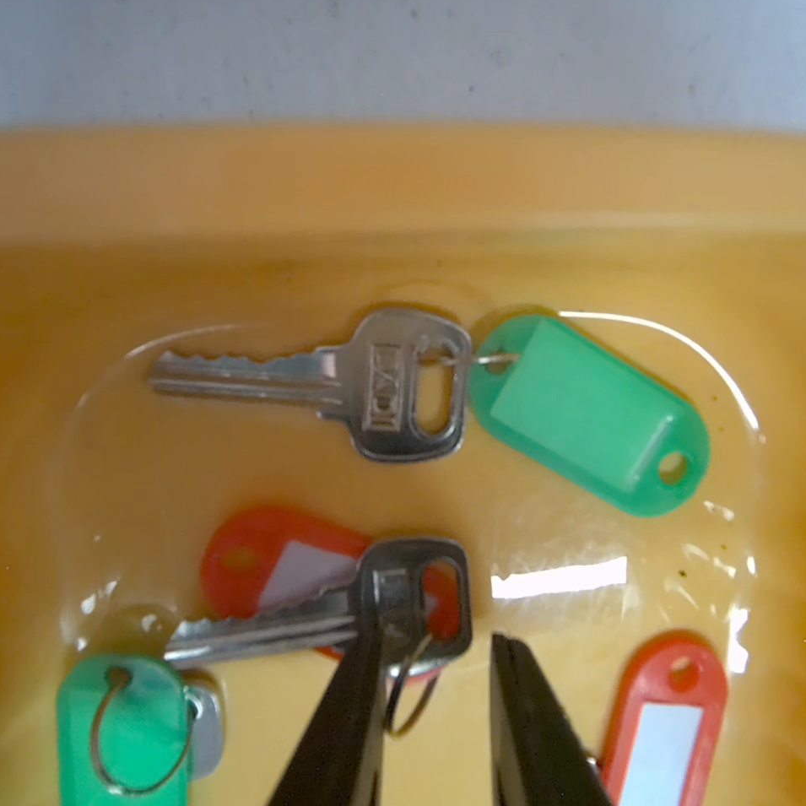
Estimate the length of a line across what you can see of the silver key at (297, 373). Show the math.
Physical size ≈ 5.2 cm
Edges: (160, 357), (466, 393)
Apparent size = √((466 − 160)² + (393 − 357)²) = 308 px
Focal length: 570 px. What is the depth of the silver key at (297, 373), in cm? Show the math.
Distance from the camera = focal length × physical size ÷ apparent size = 570 × 5.2 ÷ 308 = 9.6 cm
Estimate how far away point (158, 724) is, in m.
0.10
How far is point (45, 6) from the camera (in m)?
0.09
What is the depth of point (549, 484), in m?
0.11
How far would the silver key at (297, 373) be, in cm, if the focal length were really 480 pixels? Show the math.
Distance from the camera = focal length × physical size ÷ apparent size = 480 × 5.2 ÷ 308 = 8.1 cm
